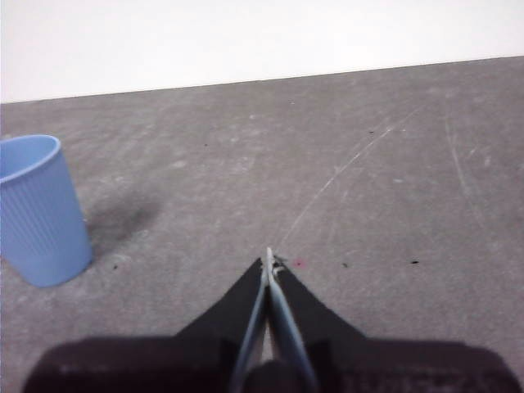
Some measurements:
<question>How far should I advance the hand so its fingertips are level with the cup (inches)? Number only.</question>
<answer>5.1</answer>
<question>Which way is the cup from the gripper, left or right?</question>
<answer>left</answer>
